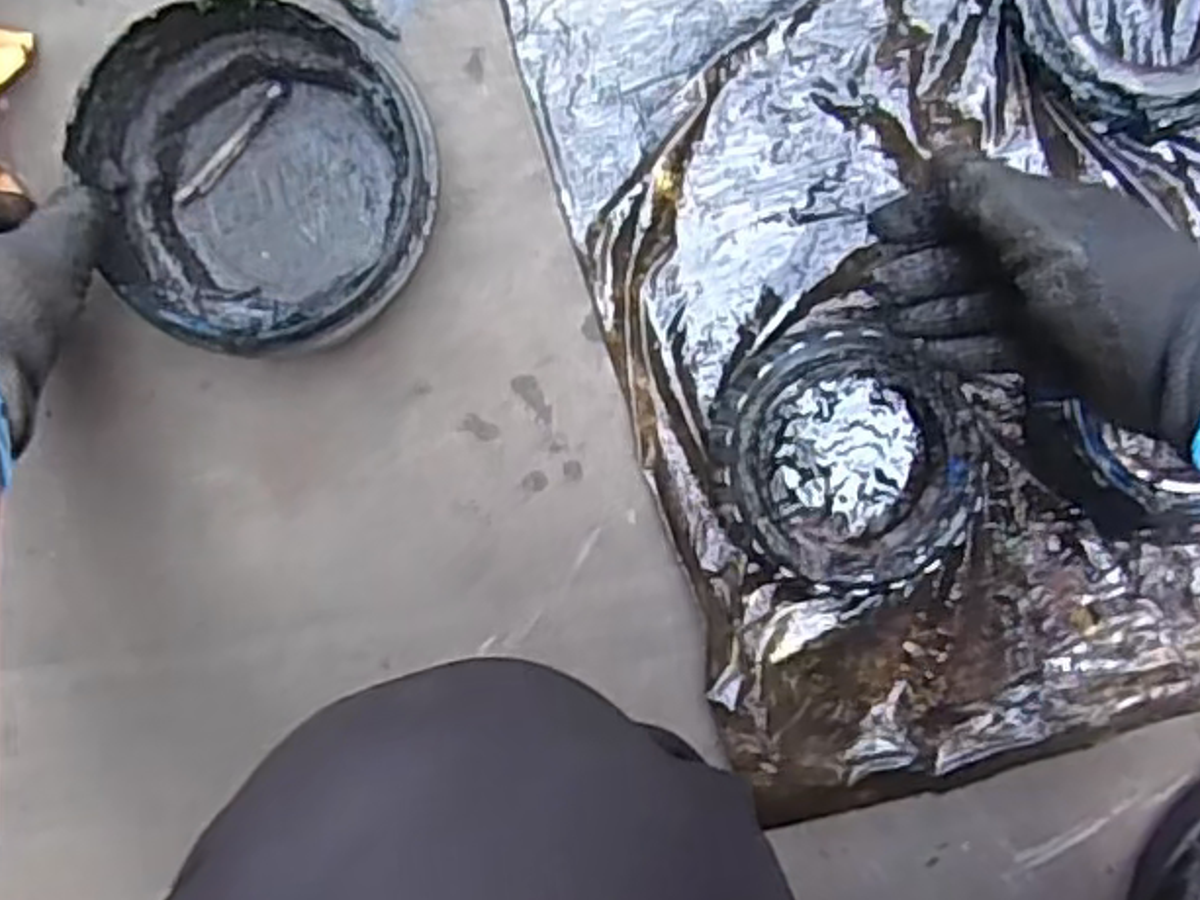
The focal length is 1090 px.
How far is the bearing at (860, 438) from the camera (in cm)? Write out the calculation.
Opposite edges: (845, 317), (845, 592)
Actual span ≈ 13.9 cm
Span in pixels = 592 - 317 = 275 px
Distance = focal length · actual span / span in pixels = 1090 · 13.9 / 275 = 55.1 cm
